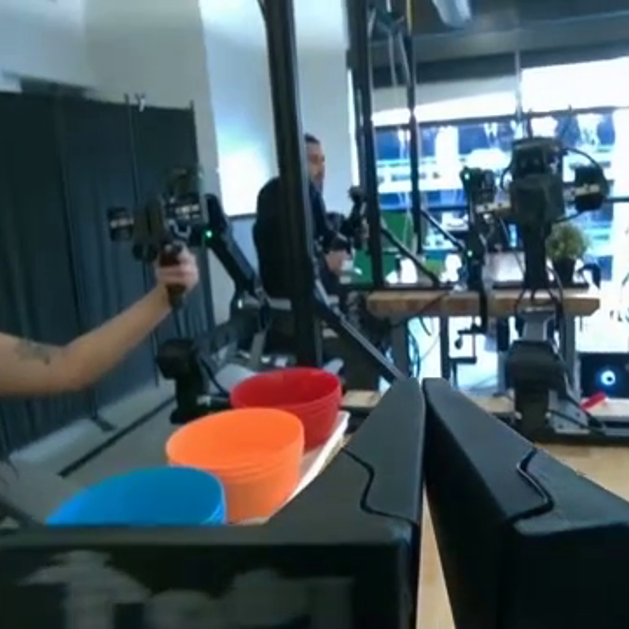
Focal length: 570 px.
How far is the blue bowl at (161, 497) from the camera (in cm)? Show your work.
Actual size ≈ 11.3 cm
Opposite edges: (71, 498), (223, 495)
Size in pixels = √((223 − 71)² + (498 − 495)²) = 152 px
Distance = focal length × actual size ÷ size in pixels = 570 × 11.3 ÷ 152 = 42.4 cm
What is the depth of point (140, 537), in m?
0.04
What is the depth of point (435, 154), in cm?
461.4
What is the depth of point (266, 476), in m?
0.48
